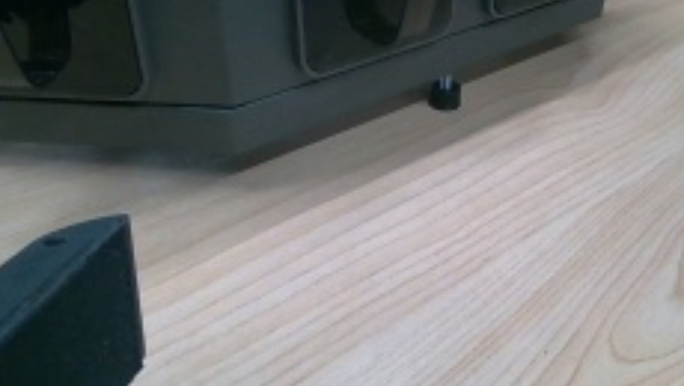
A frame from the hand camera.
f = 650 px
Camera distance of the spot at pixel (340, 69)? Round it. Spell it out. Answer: Twenty-three centimetres
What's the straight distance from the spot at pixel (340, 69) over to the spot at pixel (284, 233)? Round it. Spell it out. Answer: Six centimetres
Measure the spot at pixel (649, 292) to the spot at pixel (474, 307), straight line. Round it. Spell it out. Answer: Five centimetres
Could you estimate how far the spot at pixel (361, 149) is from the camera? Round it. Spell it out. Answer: Twenty-five centimetres
